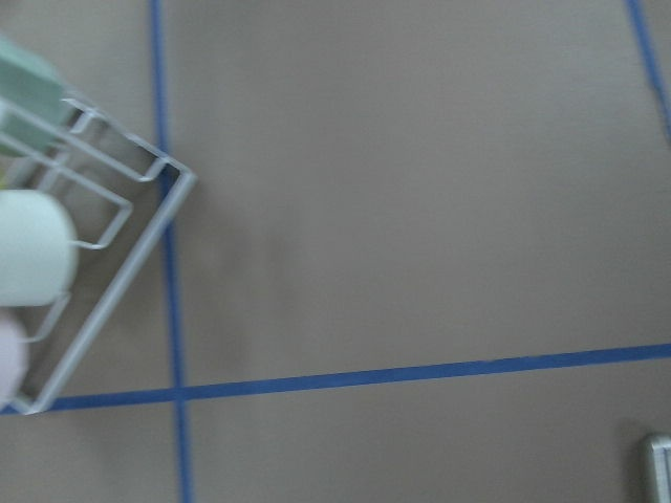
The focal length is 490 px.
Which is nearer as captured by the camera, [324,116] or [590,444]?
[590,444]

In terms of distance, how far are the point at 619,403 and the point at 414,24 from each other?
325mm

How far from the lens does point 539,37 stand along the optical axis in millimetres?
390

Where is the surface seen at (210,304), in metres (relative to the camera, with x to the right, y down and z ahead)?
(-0.093, 0.037, 0.363)

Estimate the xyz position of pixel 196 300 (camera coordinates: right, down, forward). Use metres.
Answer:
(-0.104, 0.034, 0.364)

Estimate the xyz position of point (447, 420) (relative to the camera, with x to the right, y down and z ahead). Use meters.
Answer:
(0.078, 0.116, 0.340)

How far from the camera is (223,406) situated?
34.9cm

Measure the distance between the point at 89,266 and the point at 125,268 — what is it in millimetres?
28

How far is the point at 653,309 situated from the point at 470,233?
5.48 inches

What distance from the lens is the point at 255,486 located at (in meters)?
0.338

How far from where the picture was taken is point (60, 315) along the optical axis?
0.367 m

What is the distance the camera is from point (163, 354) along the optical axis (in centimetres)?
35.8

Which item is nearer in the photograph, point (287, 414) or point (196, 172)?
point (287, 414)

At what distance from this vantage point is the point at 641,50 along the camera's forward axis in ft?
1.262

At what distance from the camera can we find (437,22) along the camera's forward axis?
1.300 feet

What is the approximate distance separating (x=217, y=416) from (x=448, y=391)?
0.540 ft

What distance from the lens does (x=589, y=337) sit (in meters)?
0.346

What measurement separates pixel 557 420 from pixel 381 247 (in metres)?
0.171

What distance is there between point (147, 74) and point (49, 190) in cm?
12.1

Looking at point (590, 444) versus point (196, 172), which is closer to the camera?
point (590, 444)

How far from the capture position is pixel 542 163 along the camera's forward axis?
0.370 meters
